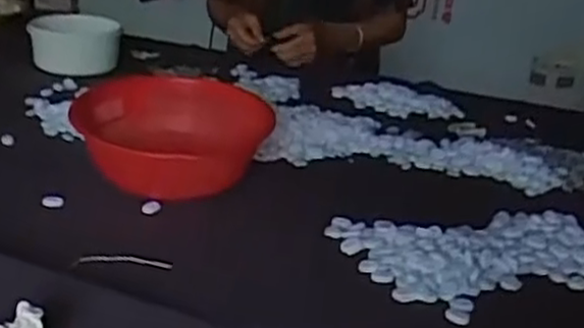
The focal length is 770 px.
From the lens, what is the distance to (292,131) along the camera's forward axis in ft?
3.569

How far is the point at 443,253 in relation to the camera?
793 millimetres

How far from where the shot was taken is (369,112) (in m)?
1.267

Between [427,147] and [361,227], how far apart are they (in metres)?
0.281

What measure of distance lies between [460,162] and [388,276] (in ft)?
1.168

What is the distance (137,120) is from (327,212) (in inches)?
11.02

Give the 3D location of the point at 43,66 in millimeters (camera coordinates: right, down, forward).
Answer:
(-450, -176, 1391)

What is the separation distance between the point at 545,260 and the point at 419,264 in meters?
0.146

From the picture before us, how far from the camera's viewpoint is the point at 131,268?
746 millimetres

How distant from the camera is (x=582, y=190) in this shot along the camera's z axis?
40.93 inches

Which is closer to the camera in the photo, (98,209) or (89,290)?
(89,290)

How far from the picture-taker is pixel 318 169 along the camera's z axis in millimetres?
1052

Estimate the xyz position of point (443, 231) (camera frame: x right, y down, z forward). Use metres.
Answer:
(0.163, 0.073, 0.833)

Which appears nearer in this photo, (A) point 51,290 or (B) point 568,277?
(A) point 51,290

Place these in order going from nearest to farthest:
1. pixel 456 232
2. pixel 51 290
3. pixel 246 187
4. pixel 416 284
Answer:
pixel 51 290 → pixel 416 284 → pixel 456 232 → pixel 246 187

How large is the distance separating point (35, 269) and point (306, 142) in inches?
19.04

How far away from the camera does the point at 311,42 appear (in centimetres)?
145.9

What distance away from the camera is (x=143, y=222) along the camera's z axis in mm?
851

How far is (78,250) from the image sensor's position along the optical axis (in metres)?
0.754

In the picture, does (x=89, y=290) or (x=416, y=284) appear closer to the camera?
(x=89, y=290)

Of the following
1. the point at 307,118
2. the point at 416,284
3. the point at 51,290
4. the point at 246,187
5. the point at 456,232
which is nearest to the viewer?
the point at 51,290

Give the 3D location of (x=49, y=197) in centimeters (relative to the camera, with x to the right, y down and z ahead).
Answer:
(-27.5, 3.7, 86.9)

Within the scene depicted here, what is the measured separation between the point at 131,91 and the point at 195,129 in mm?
95
